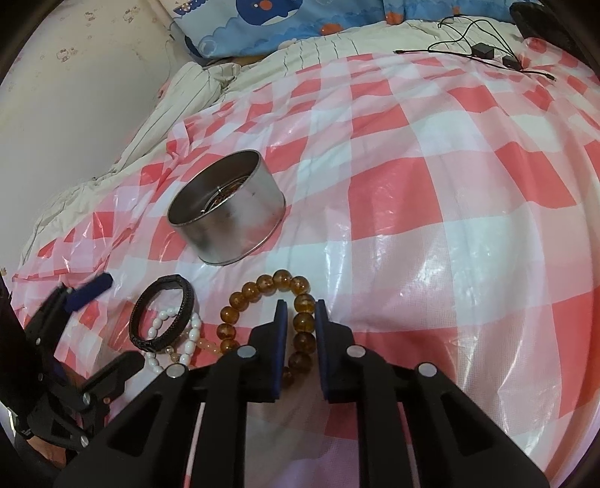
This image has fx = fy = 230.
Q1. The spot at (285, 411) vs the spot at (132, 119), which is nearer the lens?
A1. the spot at (285, 411)

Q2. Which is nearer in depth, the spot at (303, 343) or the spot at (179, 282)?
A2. the spot at (303, 343)

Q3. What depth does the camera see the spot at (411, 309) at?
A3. approx. 0.098 m

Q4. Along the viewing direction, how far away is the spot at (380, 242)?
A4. approx. 0.123 m

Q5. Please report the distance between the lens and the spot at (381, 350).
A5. approx. 0.096 m

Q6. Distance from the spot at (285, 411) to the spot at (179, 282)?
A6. approx. 0.137 m

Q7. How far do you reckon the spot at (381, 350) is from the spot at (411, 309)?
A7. approx. 0.024 m

